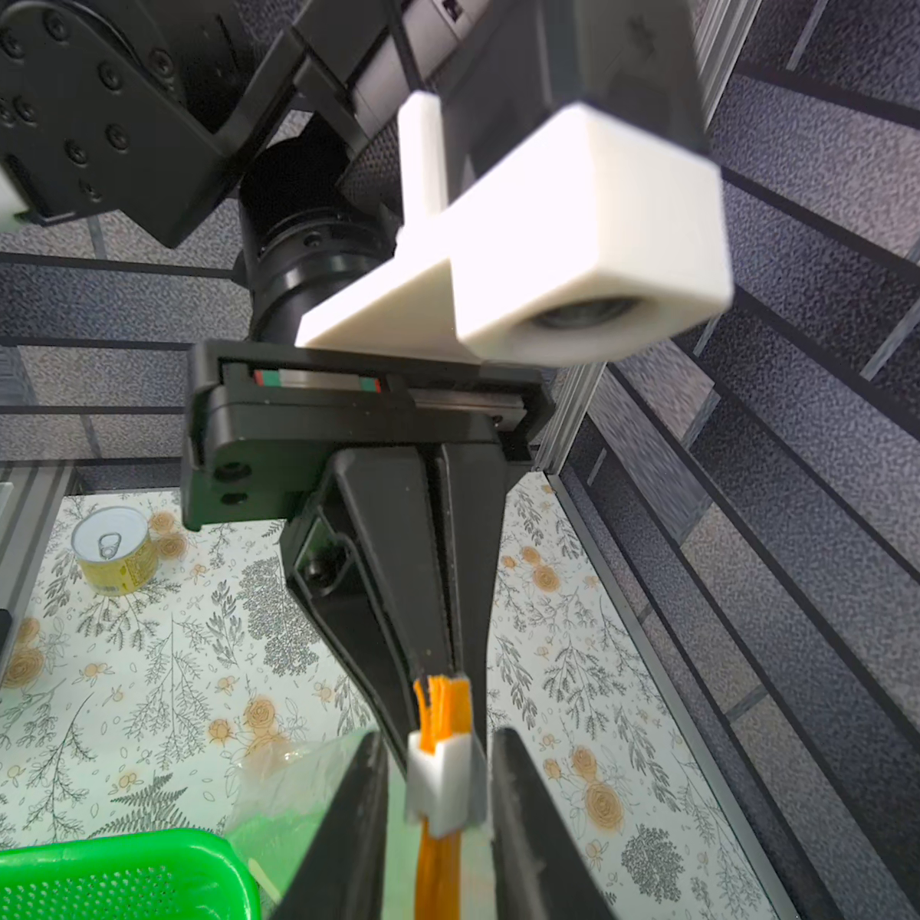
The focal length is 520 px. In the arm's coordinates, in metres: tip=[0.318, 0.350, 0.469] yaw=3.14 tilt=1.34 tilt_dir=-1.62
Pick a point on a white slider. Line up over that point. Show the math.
White slider: at (438, 783)
Spot straight below the gripper: (426, 777)
Gap right in the picture ≈ 0.003 m
Gap up in the picture ≈ -0.001 m
Picture right, in the arm's axes = (cos(yaw), sin(yaw)) = (cos(3.14), sin(3.14)) = (-1.000, 0.002)
Picture up, in the arm's axes = (-sin(yaw), cos(yaw)) = (-0.002, -1.000)
Move = gap right × picture right + gap up × picture up = 0.003 × (-1.000, 0.002) + (-0.001) × (-0.002, -1.000) = (-0.003, 0.001) m
New position = tip + move = (0.318, 0.350) + (-0.003, 0.001) = (0.315, 0.351) m
Distance to move = √((-0.003)² + 0.001²) = 0.003 m
Lined up before the move (within 0.02 m)? 0.003 < 0.02, so yes
